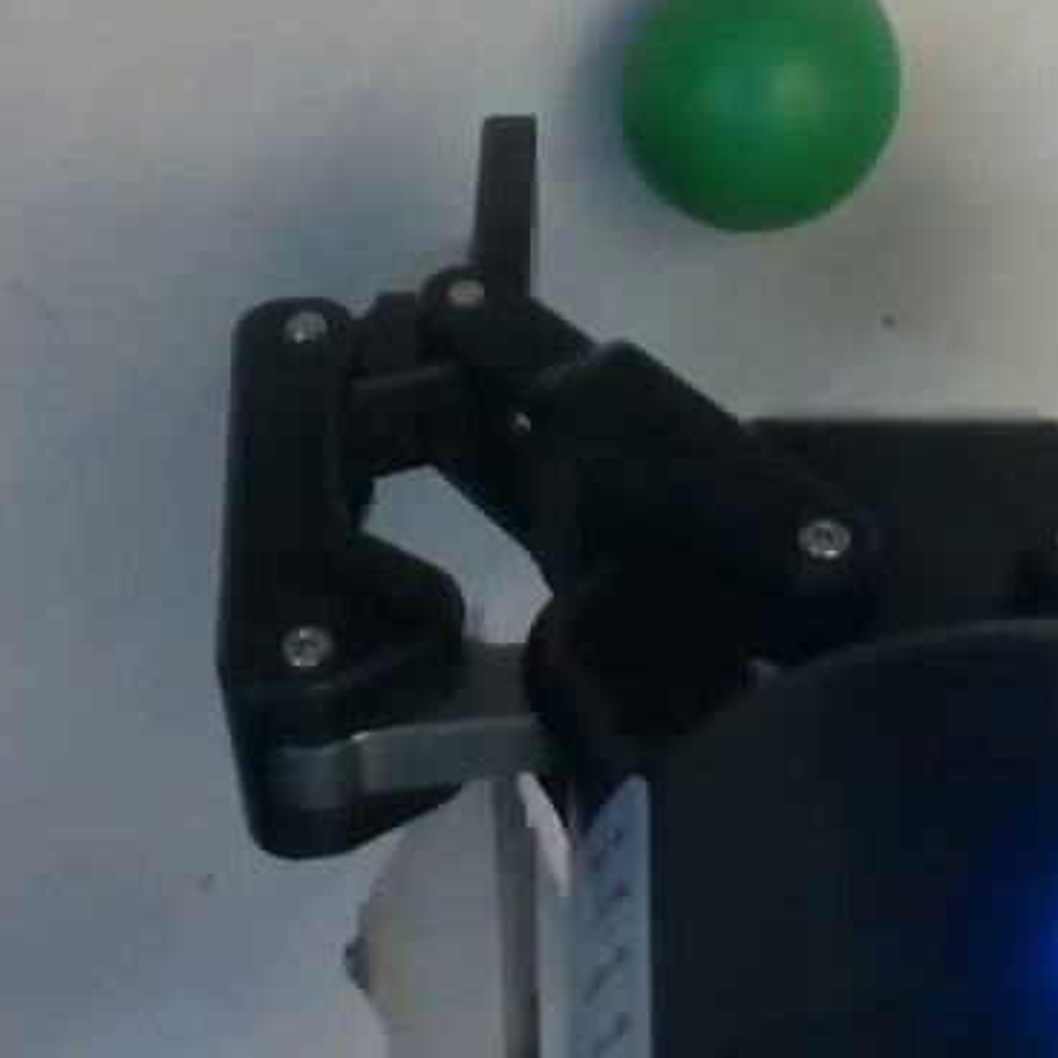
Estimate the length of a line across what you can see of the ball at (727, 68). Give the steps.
Physical size ≈ 4.0 cm
Edges: (638, 24), (883, 146)
Size in the image = √((883 - 638)² + (146 - 24)²) = 274 px
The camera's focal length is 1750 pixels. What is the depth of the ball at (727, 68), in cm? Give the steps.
Depth = focal length × physical size / size in the image = 1750 × 4.0 / 274 = 25.5 cm
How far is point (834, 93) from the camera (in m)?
0.251
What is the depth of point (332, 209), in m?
0.294
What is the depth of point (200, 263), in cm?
29.8
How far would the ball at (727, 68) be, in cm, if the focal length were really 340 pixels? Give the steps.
Depth = focal length × physical size / size in the image = 340 × 4.0 / 274 = 5.0 cm
